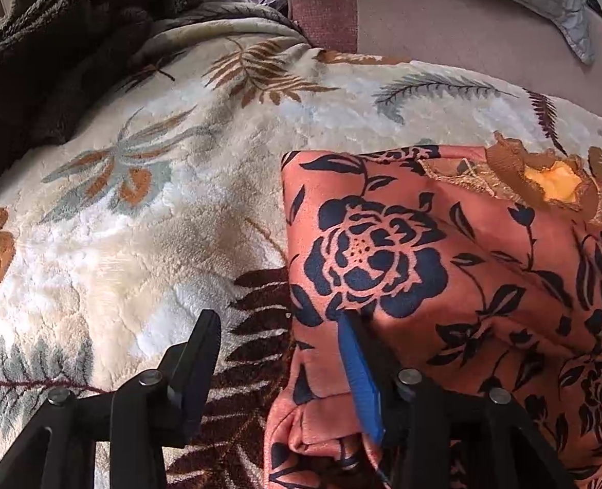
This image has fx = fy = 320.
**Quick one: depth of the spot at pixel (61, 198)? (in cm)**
It's 20.5 cm away.

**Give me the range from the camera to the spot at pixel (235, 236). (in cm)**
Looks like 18.4 cm.

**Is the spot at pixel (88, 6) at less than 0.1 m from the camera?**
Nope

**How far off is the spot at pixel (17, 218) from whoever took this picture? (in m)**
Approximately 0.192 m.

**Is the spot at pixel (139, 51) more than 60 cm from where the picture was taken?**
Nope

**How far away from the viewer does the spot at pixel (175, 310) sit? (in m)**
The camera is 0.146 m from the spot at pixel (175, 310).

